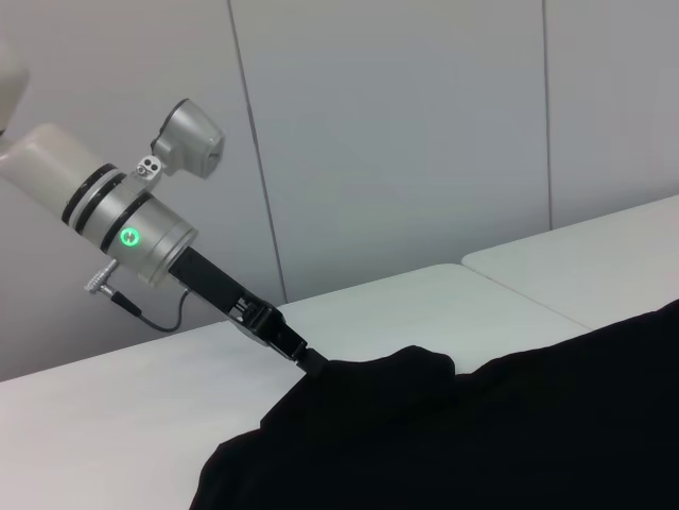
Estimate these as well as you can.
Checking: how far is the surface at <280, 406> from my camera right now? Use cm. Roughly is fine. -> About 52 cm.
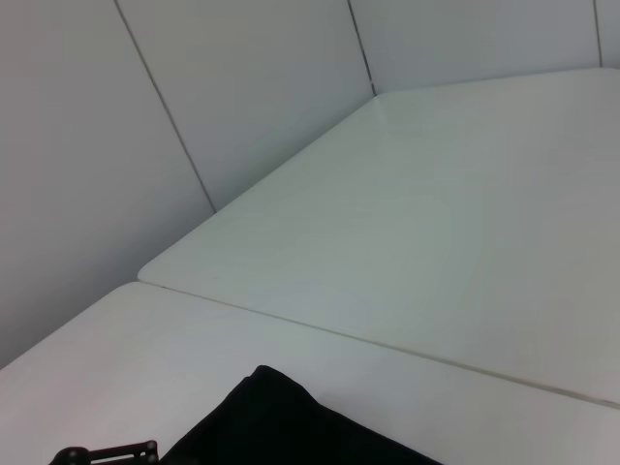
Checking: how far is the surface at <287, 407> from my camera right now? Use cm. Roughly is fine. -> About 41 cm.
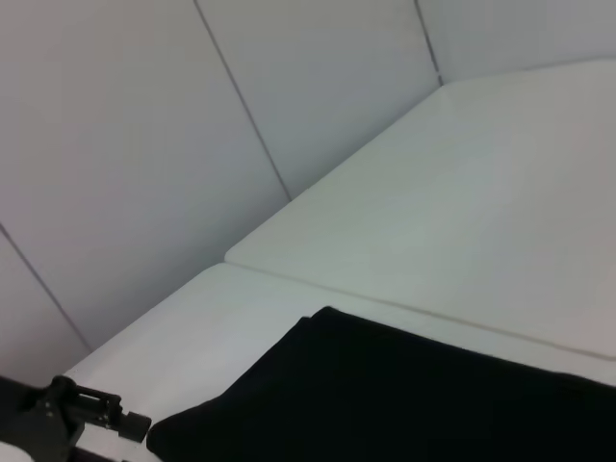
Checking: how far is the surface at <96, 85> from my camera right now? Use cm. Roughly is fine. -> About 79 cm.
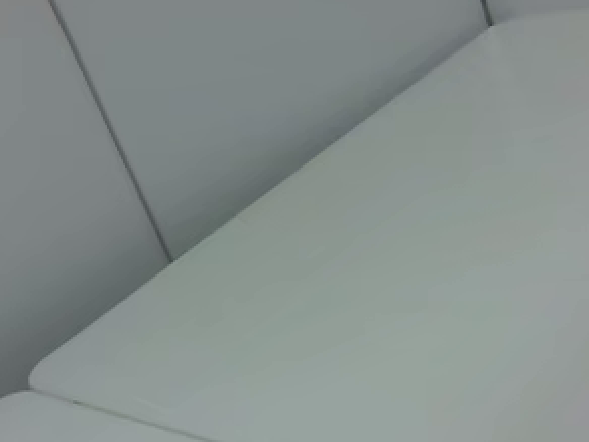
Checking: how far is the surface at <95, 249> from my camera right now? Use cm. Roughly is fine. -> About 93 cm.
